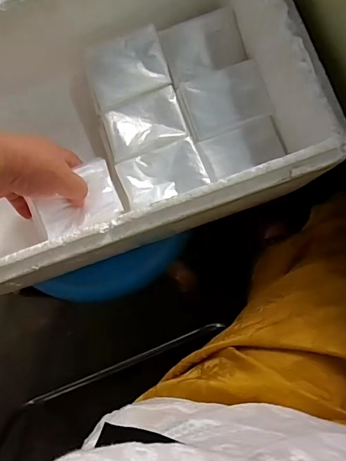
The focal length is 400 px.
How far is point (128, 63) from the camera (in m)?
0.444
